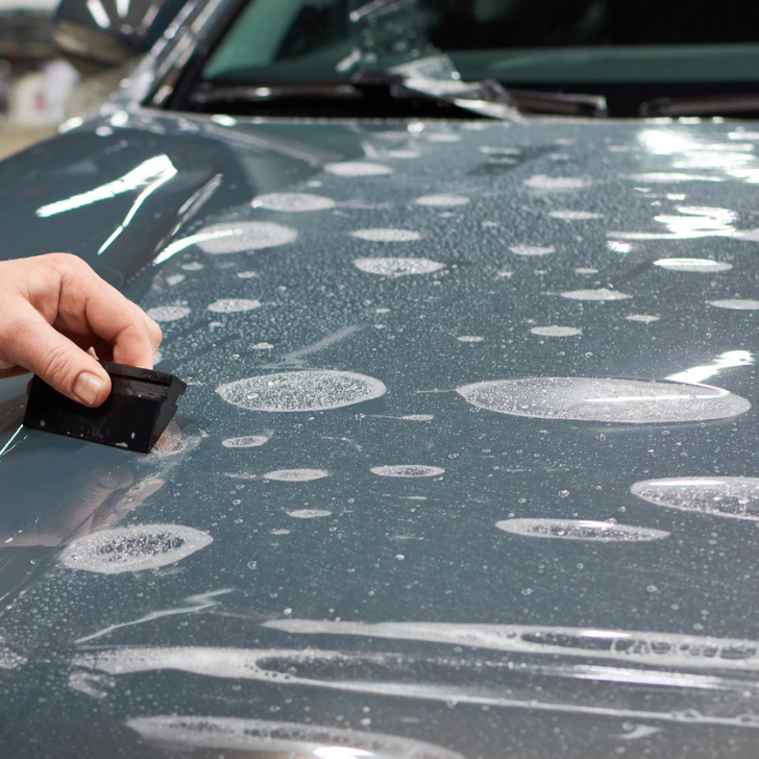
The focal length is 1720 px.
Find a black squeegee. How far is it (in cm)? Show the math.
Pixel: (117, 413)
Endpoints: (24, 416), (174, 404)
Apparent size = √((174 - 24)² + (416 - 404)²) = 150 px
Real size ≈ 8.5 cm
Distance from the camera = focal length · real size / apparent size = 1720 · 8.5 / 150 = 97.5 cm
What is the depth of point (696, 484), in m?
0.860
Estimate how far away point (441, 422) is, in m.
0.932
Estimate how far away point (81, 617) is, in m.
0.830
